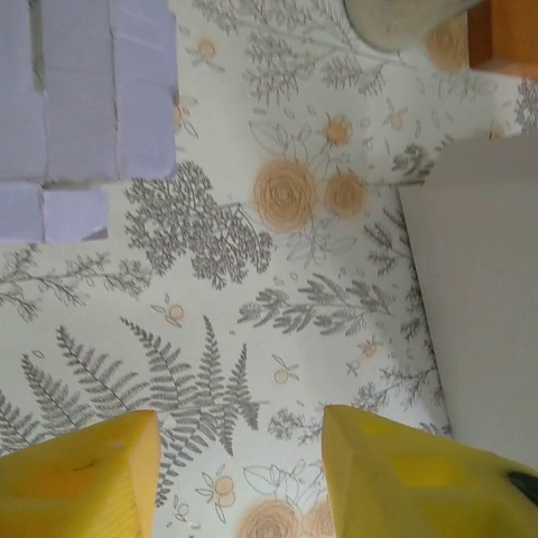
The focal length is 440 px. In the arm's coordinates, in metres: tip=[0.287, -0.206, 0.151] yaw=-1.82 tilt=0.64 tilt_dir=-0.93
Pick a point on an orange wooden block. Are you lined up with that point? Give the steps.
Orange wooden block: pixel (522, 38)
Spot straight below the gripper: (125, 347)
Offset right in the picture ≈ 0.270 m
Offset up in the picture ≈ 0.201 m
Picture right, in the arm's axes = (cos(yaw), sin(yaw)) = (cos(-1.82), sin(-1.82)) = (-0.247, -0.969)
Picture up, in the arm's axes = (-sin(yaw), cos(yaw)) = (0.969, -0.247)
Move = offset right * picture right + offset up * picture up = 0.270 * (-0.247, -0.969) + 0.201 * (0.969, -0.247) = (0.128, -0.311) m
Goal = tip + move = (0.287, -0.206) + (0.128, -0.311) = (0.415, -0.517) m
Distance to move = sqrt(0.128^2 + (-0.311)^2) = 0.336 m
Lined up (within 0.02 m)? 0.336 >= 0.02, so no
